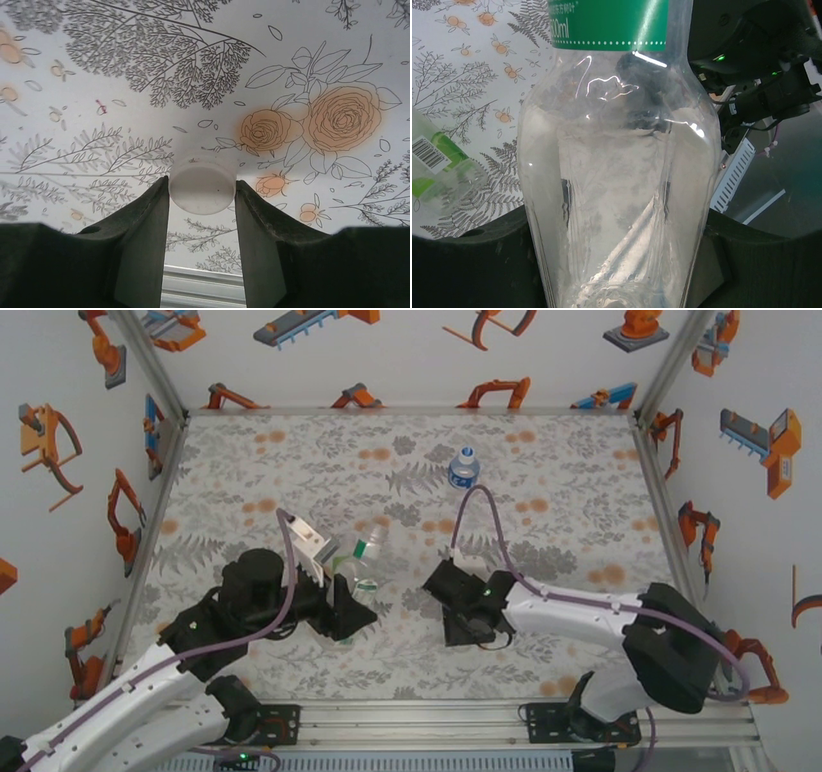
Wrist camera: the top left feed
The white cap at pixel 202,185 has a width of 37 millimeters.
